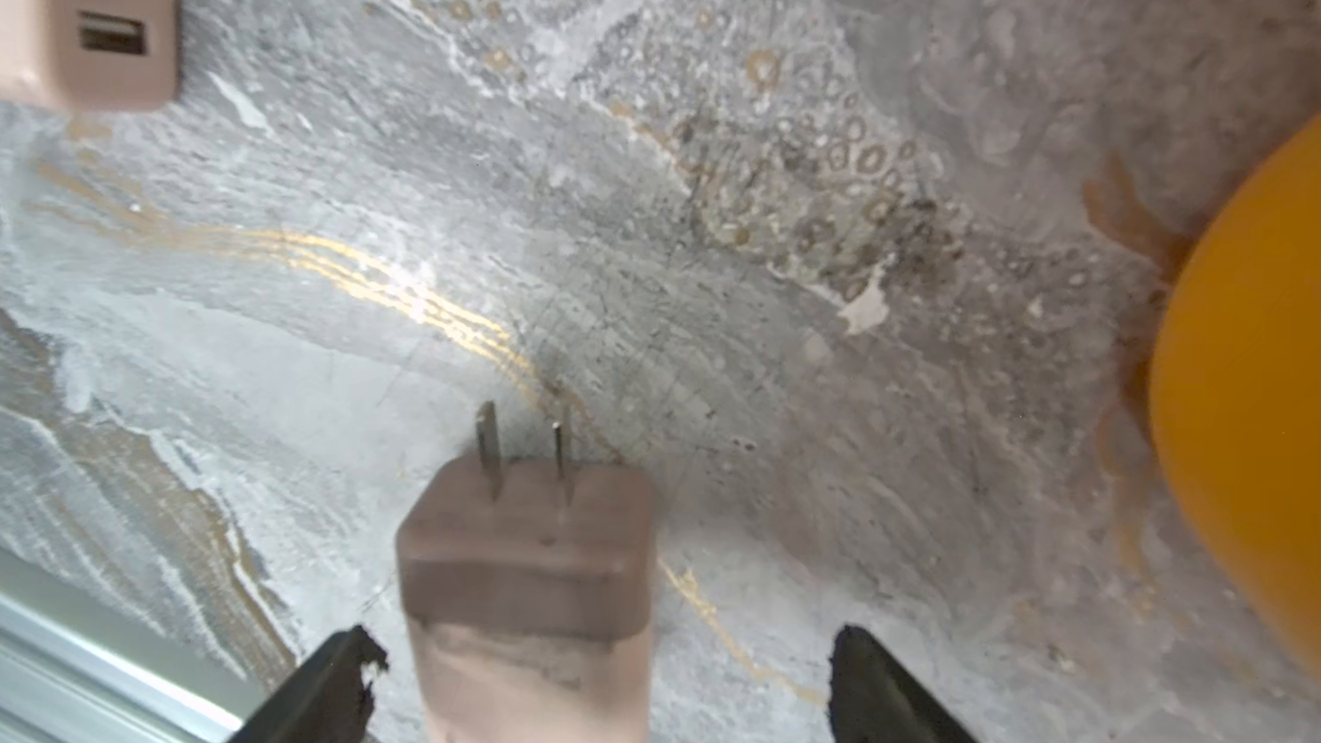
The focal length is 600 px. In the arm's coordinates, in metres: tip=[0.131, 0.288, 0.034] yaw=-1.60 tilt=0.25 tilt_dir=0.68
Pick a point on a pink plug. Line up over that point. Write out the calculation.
Pink plug: pixel (532, 614)
Spot straight below the gripper: (614, 669)
Error right in the picture ≈ -0.012 m
Error up in the picture ≈ 0.011 m
Picture right, in the arm's axes = (cos(yaw), sin(yaw)) = (cos(-1.60), sin(-1.60)) = (-0.029, -1.000)
Picture up, in the arm's axes = (-sin(yaw), cos(yaw)) = (1.000, -0.029)
Move = error right * picture right + error up * picture up = -0.012 * (-0.029, -1.000) + 0.011 * (1.000, -0.029) = (0.011, 0.012) m
Target = tip + move = (0.131, 0.288) + (0.011, 0.012) = (0.142, 0.300) m
Distance to move = sqrt(0.011^2 + 0.012^2) = 0.016 m
Lined up already (within 0.02 m)? 0.016 < 0.02, so yes
